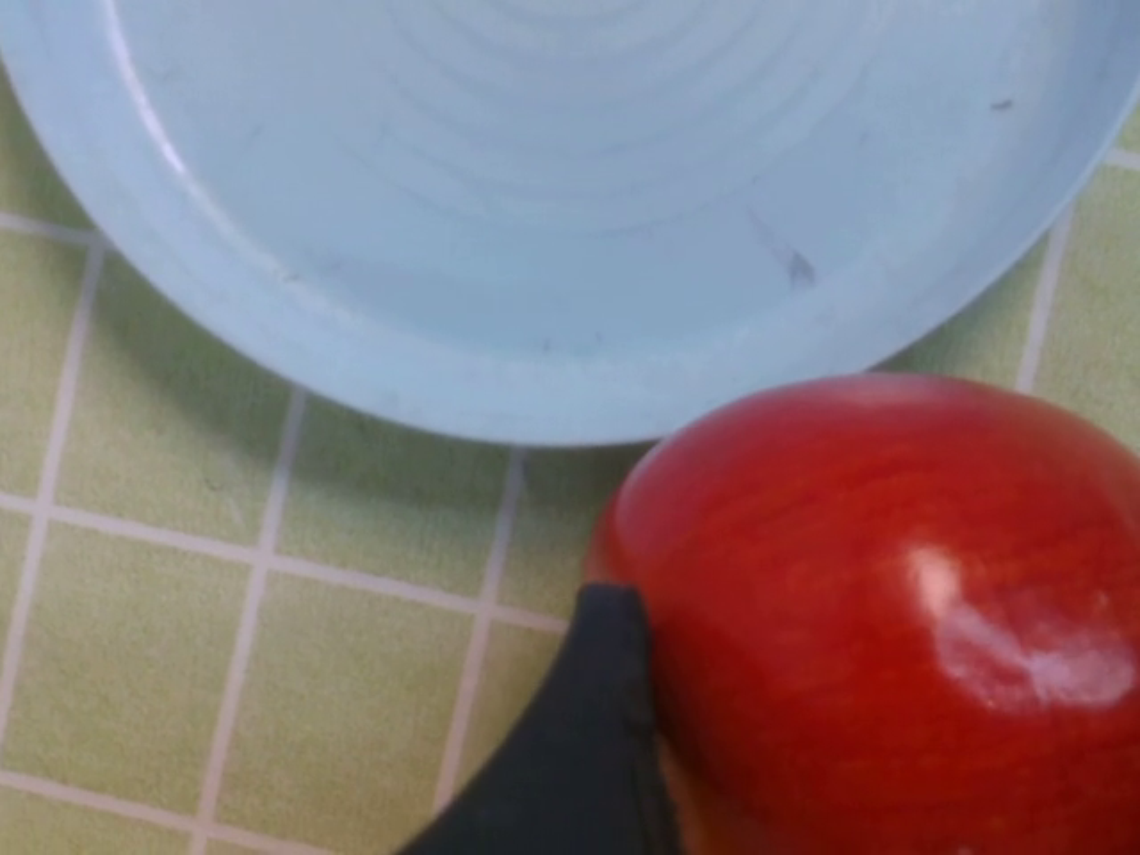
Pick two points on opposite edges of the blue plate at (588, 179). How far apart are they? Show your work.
Real span ≈ 14.9 cm
Edge pixels: (97, 223), (1050, 223)
Span in the image = 1050 − 97 = 953 px
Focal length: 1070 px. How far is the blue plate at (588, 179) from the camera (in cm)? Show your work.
Depth = focal length × real span ÷ span in the image = 1070 × 14.9 ÷ 953 = 16.7 cm
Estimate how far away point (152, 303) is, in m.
0.190
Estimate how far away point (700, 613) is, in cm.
10.9
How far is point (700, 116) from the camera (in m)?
0.180
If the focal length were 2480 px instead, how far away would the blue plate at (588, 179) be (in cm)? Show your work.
Depth = focal length × real span ÷ span in the image = 2480 × 14.9 ÷ 953 = 38.8 cm
